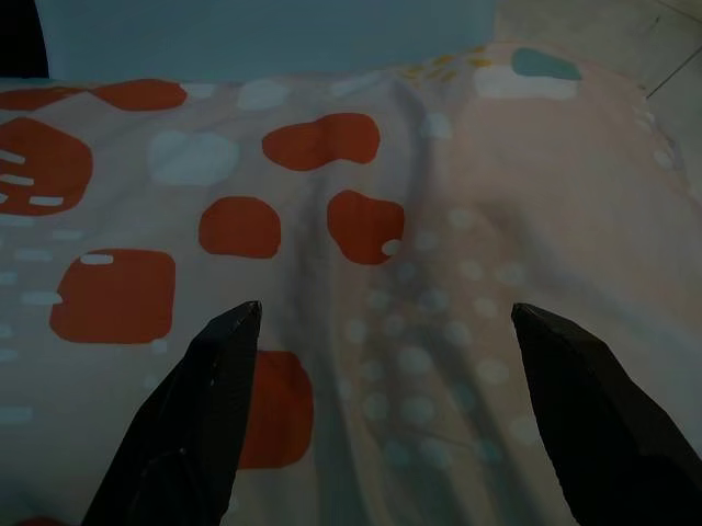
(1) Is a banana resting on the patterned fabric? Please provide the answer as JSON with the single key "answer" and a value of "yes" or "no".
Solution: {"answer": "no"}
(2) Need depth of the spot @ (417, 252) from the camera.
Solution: 8.8 inches.
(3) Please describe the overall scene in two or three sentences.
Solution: The photo shows a dimly lit, pale fabric surface decorated with rounded orange-red shapes, light dots and short pale dashes. Dark gripper parts extend into the view from the lower edge. A plain bluish surface lies along the top, and a pale surface with dark lines is visible in the upper right corner.
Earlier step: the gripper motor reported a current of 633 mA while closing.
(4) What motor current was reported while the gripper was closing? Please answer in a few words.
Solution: 633 mA
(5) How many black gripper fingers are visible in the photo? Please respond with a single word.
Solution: Two
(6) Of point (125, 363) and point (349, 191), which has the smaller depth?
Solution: Point (125, 363).
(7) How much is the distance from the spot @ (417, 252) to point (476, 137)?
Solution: 3.5 inches.
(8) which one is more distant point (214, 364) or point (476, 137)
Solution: Point (476, 137).
